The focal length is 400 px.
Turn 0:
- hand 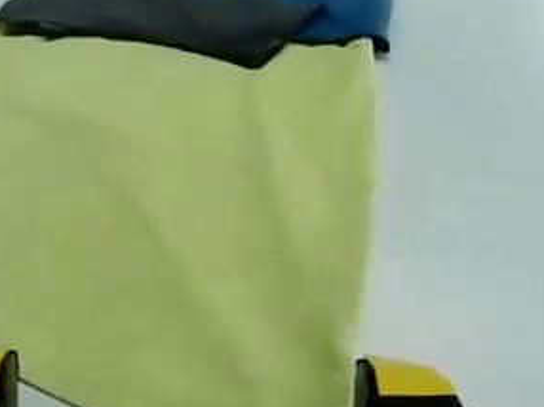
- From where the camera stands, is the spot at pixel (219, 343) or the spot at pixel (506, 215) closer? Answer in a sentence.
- Of the two, the spot at pixel (219, 343) and the spot at pixel (506, 215), the one nearest the camera is the spot at pixel (219, 343).
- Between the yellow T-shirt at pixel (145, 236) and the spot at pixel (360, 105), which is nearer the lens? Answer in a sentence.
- The nearer to the camera, of the spot at pixel (360, 105) and the yellow T-shirt at pixel (145, 236), is the yellow T-shirt at pixel (145, 236).
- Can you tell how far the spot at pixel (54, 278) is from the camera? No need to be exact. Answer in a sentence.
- The range from the camera to the spot at pixel (54, 278) is 6 inches.
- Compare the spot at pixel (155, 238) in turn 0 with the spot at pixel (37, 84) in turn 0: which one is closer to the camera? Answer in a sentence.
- The spot at pixel (155, 238) in turn 0 and the spot at pixel (37, 84) in turn 0 differ in depth, and the closer of them is the spot at pixel (155, 238) in turn 0.
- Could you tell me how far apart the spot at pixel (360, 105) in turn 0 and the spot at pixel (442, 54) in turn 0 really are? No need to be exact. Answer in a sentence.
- The 3D distance between the spot at pixel (360, 105) in turn 0 and the spot at pixel (442, 54) in turn 0 comes to 4 inches.
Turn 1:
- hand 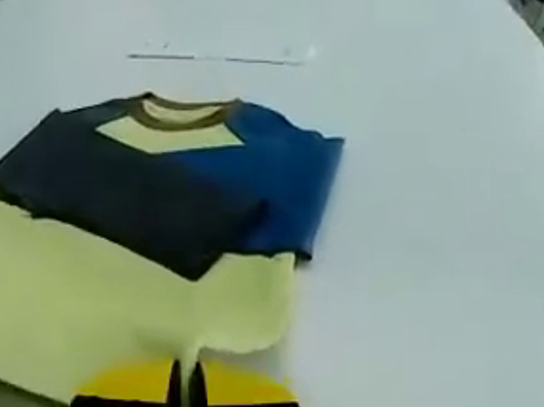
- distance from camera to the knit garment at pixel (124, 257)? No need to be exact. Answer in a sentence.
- The depth of the knit garment at pixel (124, 257) is 12 inches.
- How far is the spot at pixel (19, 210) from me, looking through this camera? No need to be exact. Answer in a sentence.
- From the lens, the spot at pixel (19, 210) is about 13 inches away.
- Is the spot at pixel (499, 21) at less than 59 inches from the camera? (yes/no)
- Yes
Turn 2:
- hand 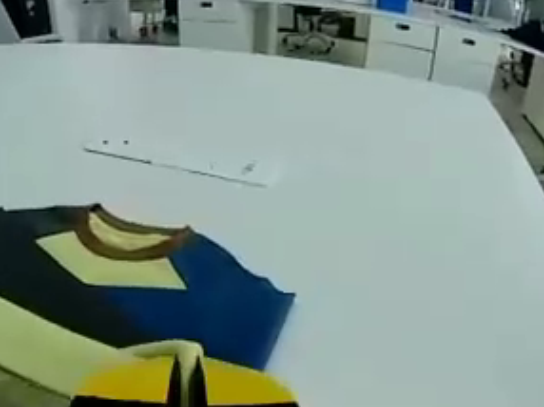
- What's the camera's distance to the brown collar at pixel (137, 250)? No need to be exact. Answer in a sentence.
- The camera sees the brown collar at pixel (137, 250) at a depth of 15 inches.
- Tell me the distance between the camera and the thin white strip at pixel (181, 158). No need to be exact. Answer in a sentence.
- The camera is separated from the thin white strip at pixel (181, 158) by 22 inches.
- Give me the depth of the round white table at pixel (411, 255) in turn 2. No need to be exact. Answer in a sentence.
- Measured from the camera, the round white table at pixel (411, 255) in turn 2 is 17 inches away.
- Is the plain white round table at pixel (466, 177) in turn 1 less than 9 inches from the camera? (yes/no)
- No
